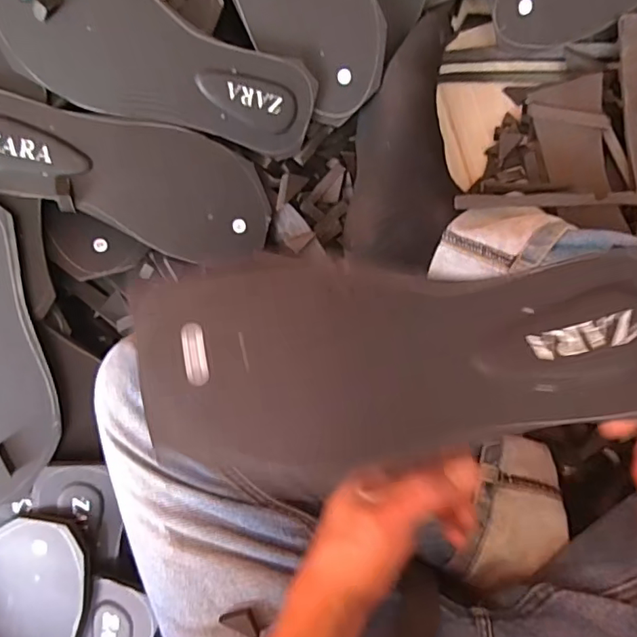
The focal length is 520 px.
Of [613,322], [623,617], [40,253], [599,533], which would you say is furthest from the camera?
[40,253]

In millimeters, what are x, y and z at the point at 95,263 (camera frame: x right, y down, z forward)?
(-190, -47, 444)

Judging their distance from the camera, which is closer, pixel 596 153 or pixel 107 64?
pixel 107 64

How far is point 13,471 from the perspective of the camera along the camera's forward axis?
0.429 m

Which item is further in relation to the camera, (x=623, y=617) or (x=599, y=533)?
(x=599, y=533)

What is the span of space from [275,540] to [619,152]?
422mm

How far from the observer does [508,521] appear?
408 mm

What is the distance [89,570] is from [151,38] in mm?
432

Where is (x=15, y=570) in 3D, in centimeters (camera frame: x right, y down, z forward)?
(-25.2, 21.0, 43.4)

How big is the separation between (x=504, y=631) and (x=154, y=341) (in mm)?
302

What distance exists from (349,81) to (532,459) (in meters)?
0.349

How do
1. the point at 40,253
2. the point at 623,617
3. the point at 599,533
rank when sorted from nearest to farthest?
the point at 623,617 < the point at 599,533 < the point at 40,253

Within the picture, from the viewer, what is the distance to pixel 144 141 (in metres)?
0.415

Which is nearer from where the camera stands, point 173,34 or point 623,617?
point 623,617

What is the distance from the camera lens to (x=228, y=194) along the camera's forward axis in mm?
443

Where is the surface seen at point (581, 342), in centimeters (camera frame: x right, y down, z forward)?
(11.7, 1.1, 23.3)

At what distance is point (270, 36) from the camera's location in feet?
1.386

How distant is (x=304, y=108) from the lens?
17.10 inches

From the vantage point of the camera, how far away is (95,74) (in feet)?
1.304

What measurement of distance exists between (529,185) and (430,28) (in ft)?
0.524

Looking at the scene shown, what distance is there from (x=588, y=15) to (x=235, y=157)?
0.333m

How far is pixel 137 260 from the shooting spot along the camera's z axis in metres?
0.458

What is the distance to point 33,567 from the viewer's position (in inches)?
17.13
